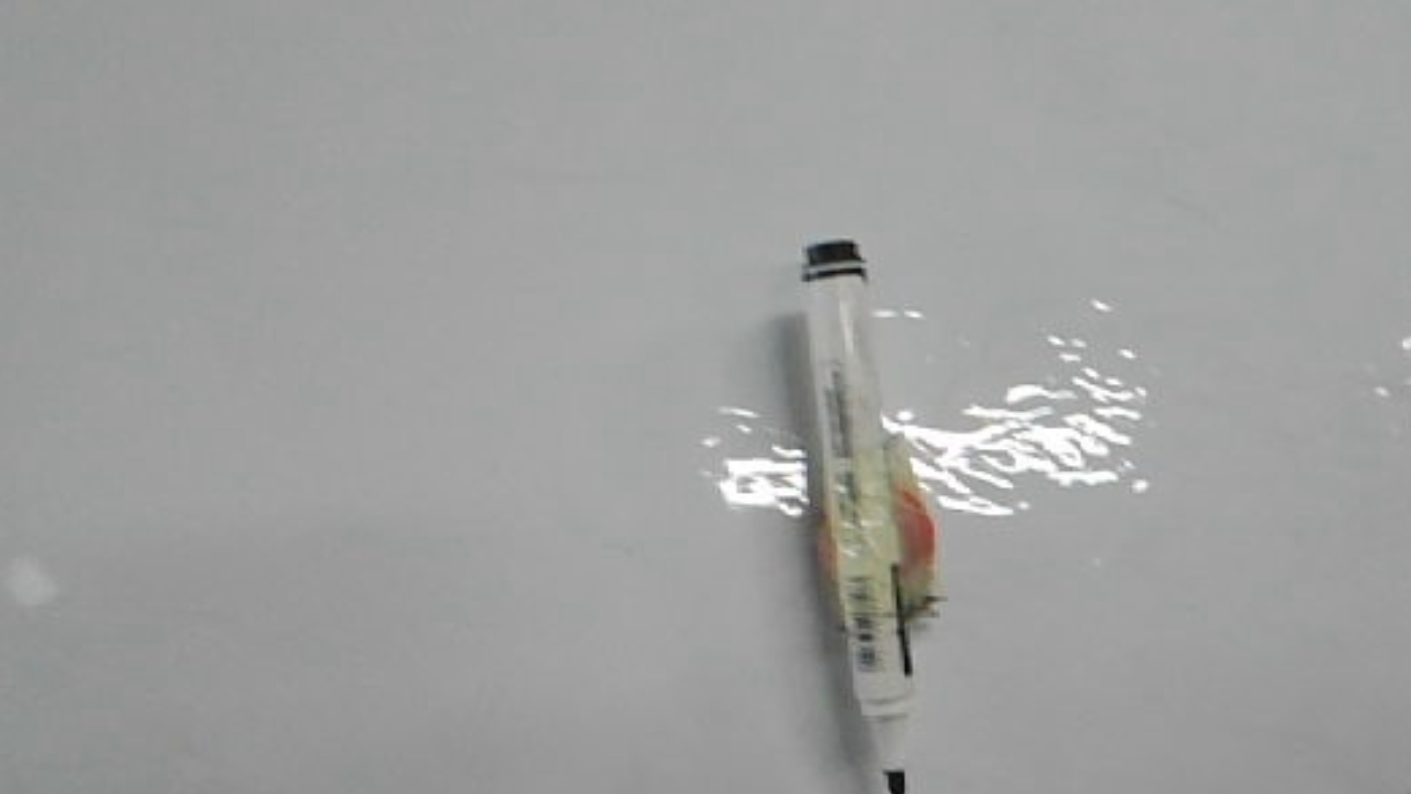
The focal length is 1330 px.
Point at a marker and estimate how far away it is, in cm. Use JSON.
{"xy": [857, 499], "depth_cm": 31.5}
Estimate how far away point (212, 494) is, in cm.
31.5
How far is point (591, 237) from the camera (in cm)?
33.2
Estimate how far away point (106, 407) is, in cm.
31.2
